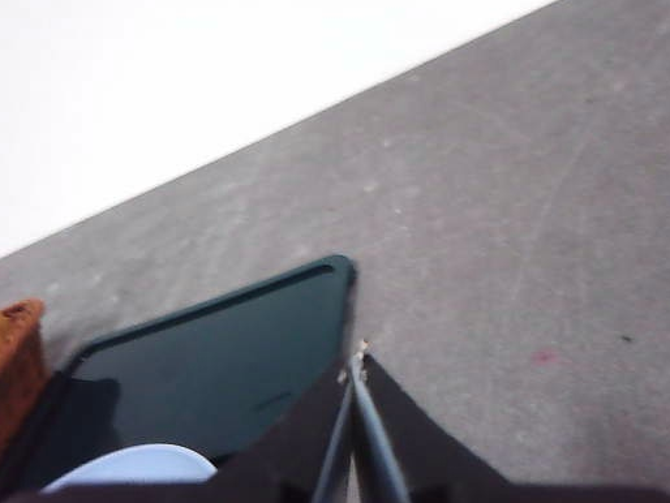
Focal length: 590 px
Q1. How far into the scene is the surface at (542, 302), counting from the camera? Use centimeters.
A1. Estimated at 30.7 cm.

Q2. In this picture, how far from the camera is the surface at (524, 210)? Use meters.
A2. Approximately 0.379 m.

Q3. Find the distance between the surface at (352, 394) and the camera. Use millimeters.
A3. Close to 110 mm.

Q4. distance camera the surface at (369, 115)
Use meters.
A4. It's about 0.657 m away.

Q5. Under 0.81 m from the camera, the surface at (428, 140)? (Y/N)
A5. Y.

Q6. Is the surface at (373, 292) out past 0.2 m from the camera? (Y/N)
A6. Y.

